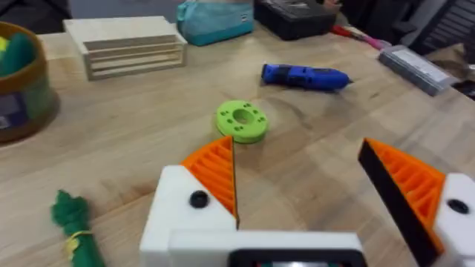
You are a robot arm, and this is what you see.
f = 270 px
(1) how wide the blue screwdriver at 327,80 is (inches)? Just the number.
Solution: 2
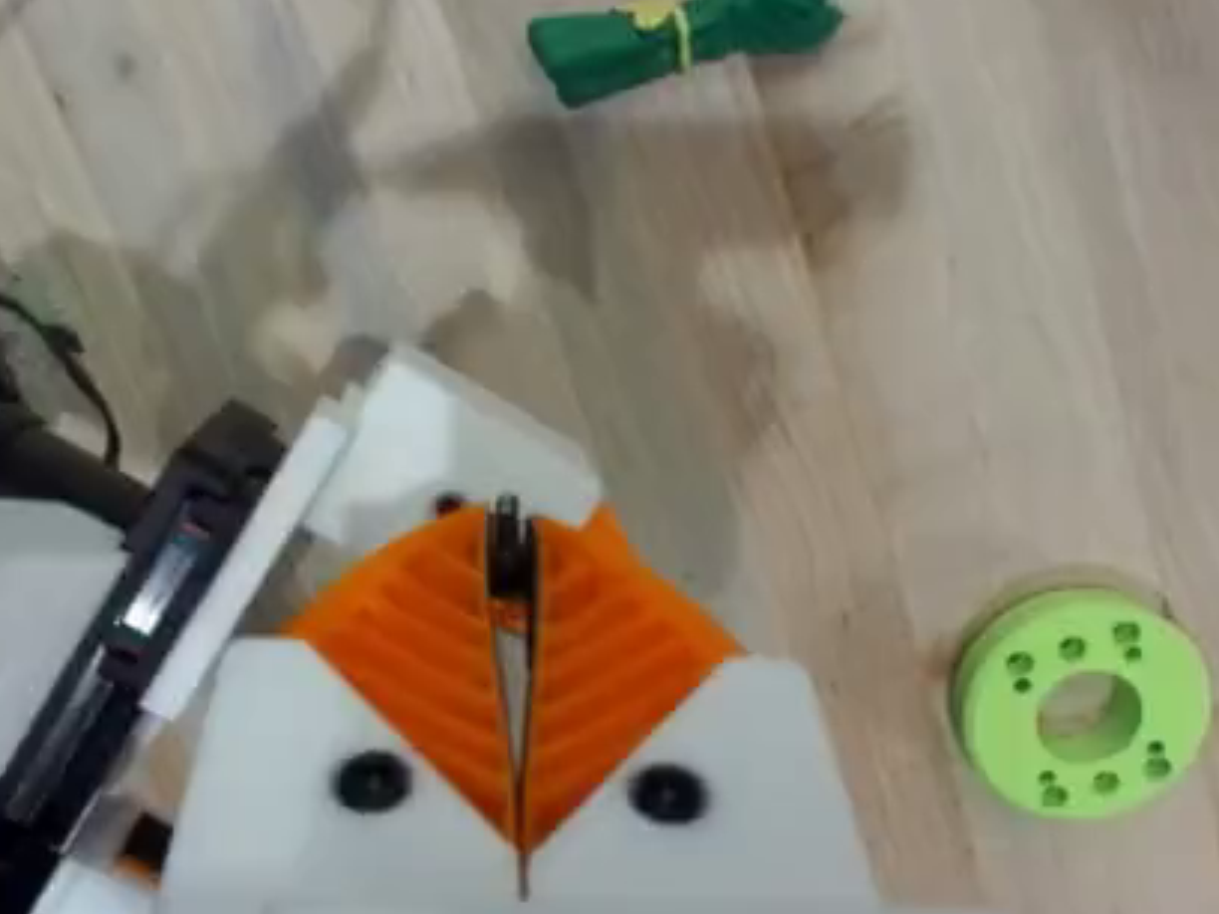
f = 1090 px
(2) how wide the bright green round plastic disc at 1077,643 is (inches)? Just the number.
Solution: 4
